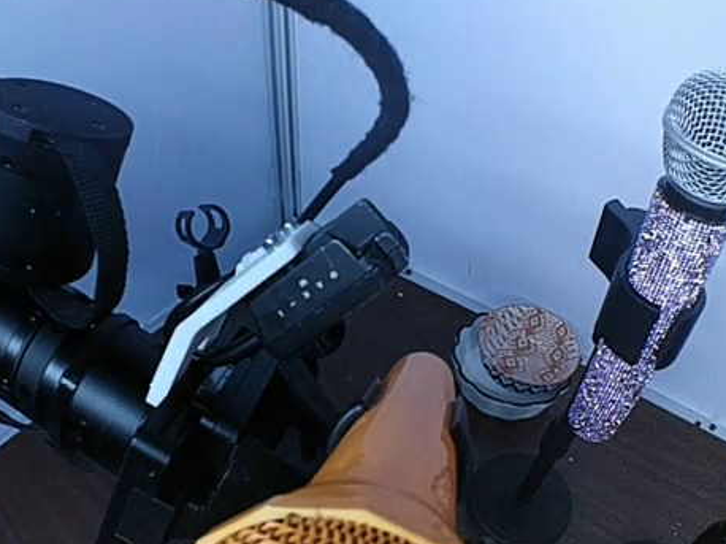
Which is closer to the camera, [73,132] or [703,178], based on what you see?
[73,132]

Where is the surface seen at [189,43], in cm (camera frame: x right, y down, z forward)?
(-20.2, -27.2, 57.6)

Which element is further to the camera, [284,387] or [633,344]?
[633,344]

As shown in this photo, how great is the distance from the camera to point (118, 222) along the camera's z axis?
16.7 cm

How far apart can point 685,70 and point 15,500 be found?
790mm

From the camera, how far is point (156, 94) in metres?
0.569

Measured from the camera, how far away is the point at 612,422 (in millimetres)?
303

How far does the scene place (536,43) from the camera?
503 millimetres

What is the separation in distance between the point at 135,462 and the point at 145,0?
1.734 feet

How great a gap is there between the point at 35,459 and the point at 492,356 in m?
0.524

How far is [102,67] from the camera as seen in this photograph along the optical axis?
0.494 m

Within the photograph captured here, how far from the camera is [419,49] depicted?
0.590 m

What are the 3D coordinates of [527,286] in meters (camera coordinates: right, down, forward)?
(0.210, 0.018, 0.668)

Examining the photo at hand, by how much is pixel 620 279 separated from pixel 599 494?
351 mm

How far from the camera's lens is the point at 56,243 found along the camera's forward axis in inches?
6.25

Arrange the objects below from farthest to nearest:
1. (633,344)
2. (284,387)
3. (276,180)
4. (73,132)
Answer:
1. (276,180)
2. (633,344)
3. (284,387)
4. (73,132)

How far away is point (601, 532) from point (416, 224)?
45.5 cm

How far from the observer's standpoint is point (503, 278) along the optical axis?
0.686m

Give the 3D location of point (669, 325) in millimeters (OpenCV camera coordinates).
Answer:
(151, 26, 235)

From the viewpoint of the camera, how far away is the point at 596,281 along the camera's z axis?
23.69 inches

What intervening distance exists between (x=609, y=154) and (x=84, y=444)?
0.534 metres

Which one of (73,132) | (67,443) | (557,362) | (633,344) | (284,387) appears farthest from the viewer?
(557,362)

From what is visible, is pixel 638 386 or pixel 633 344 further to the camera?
pixel 638 386
